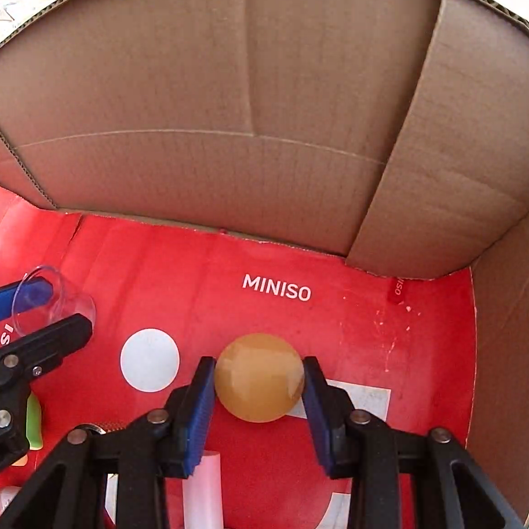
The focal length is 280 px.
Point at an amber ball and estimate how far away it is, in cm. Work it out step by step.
Pixel: (259, 377)
Edges: (259, 332), (259, 423)
Size in pixels = 423 - 332 = 91 px
Actual size ≈ 3.8 cm
Depth = focal length · actual size / size in pixels = 280 · 3.8 / 91 = 11.7 cm
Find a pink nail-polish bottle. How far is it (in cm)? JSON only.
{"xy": [207, 515], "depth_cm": 8.7}
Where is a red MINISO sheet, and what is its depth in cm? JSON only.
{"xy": [348, 297], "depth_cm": 13.7}
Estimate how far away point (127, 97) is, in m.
0.077
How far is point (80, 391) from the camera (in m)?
0.119
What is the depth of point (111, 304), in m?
0.137
